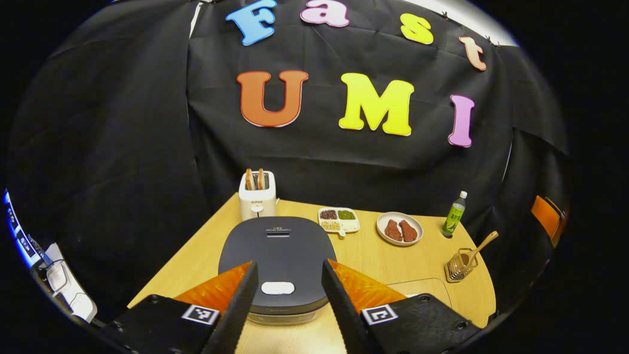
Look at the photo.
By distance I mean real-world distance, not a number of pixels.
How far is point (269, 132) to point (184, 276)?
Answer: Around 27.4 inches, point to point.
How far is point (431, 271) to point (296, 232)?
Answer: Around 17.8 inches, point to point.
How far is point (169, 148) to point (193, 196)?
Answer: Around 12.4 inches, point to point.
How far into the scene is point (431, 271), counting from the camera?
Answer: 17.0 inches or so.
